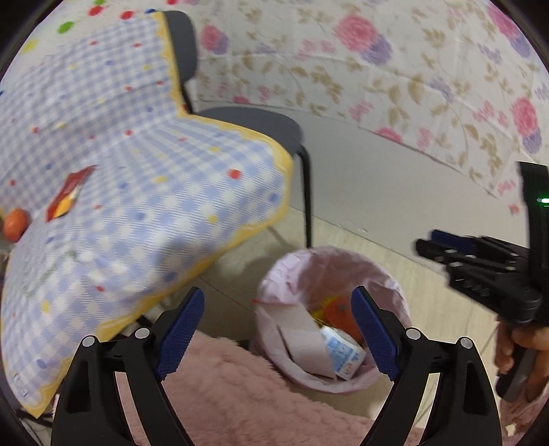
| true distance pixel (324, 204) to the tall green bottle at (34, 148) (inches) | No tall green bottle in this image |
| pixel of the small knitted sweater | No small knitted sweater in this image |
